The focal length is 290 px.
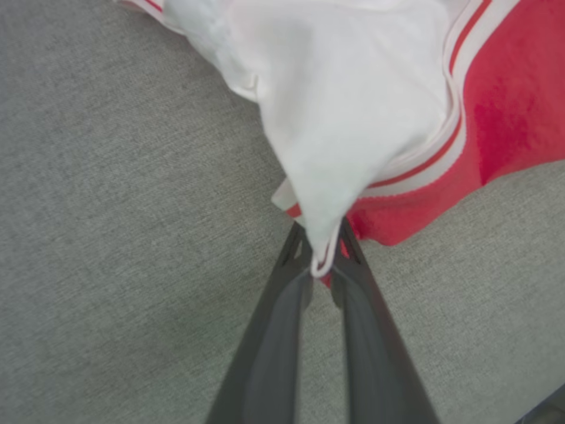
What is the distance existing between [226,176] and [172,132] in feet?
0.093

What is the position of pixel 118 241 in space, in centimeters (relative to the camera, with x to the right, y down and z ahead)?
(-6.8, 1.2, 12.4)

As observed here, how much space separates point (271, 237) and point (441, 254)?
8.2 centimetres

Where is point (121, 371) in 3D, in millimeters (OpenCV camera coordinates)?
(-68, 68, 128)

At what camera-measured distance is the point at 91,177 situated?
0.123m

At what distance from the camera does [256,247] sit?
0.127m

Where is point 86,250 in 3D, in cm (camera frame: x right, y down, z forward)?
(-8.0, 1.6, 12.4)

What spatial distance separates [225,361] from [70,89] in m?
0.133

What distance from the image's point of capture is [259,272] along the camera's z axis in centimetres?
12.7

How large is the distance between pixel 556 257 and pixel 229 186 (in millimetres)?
174

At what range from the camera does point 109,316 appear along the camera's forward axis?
12.6 centimetres

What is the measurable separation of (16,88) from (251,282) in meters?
0.127

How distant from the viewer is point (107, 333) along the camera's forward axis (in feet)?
0.415

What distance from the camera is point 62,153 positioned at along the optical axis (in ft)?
0.402

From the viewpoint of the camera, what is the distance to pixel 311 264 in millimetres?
80

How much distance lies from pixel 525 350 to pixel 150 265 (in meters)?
0.197

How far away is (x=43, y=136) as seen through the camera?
122mm

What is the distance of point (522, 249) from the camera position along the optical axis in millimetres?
135
